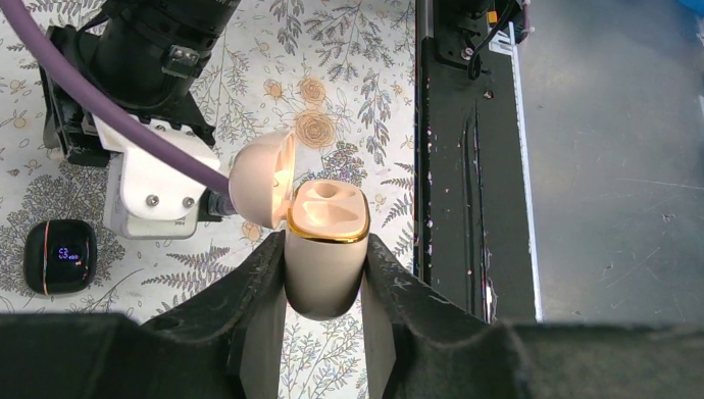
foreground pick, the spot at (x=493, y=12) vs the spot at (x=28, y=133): the spot at (x=28, y=133)
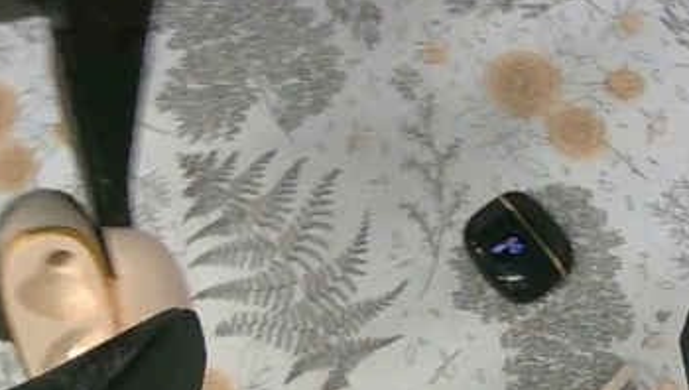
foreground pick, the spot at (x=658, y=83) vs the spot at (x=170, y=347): the spot at (x=170, y=347)
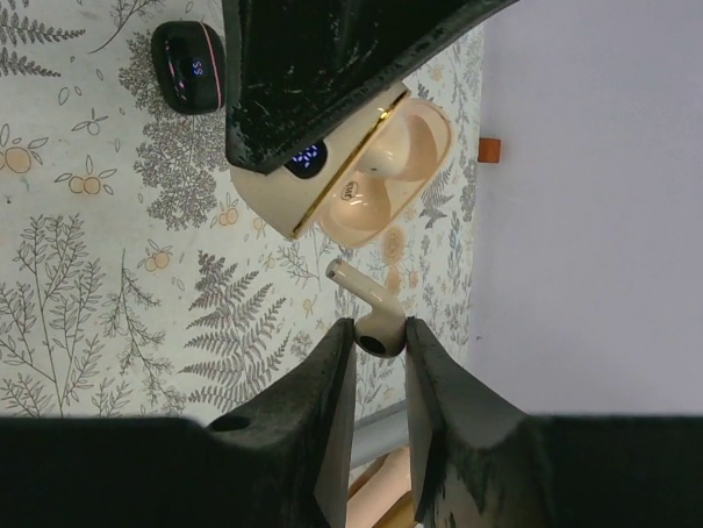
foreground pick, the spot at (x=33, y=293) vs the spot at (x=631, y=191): the spot at (x=33, y=293)
